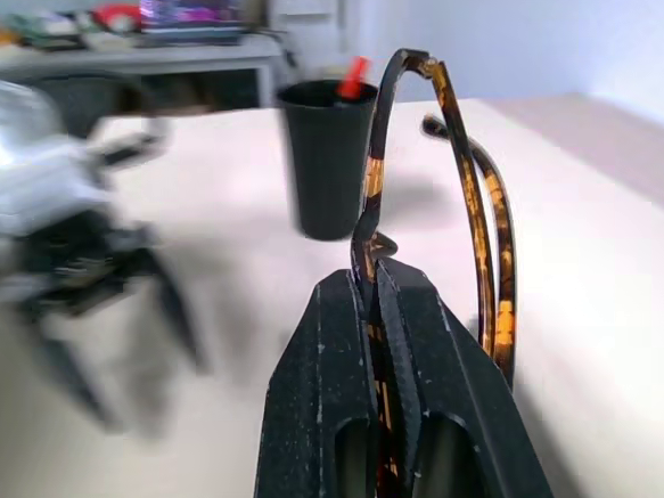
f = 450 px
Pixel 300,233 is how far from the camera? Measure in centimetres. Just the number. 40
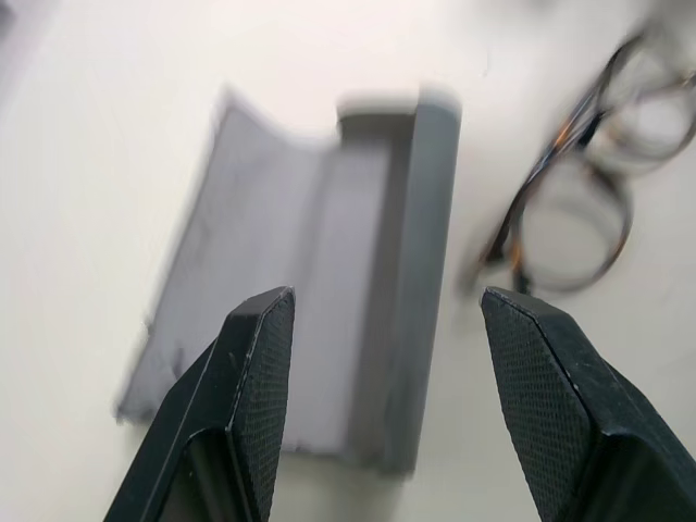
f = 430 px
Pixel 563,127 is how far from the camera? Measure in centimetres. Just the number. 19
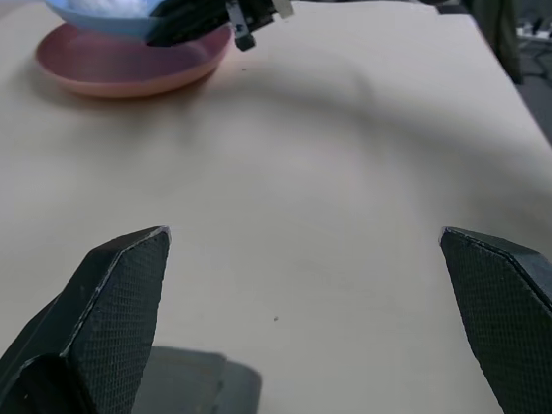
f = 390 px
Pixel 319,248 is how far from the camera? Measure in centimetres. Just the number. 23
